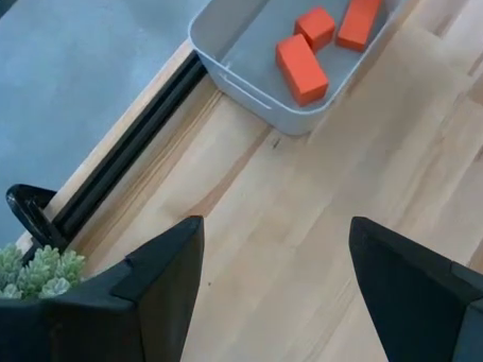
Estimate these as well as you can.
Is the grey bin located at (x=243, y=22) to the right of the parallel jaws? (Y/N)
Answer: N
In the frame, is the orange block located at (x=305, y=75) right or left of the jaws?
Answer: right
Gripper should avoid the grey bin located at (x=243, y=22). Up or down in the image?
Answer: down
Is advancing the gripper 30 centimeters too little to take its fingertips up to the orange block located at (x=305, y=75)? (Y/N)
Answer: N
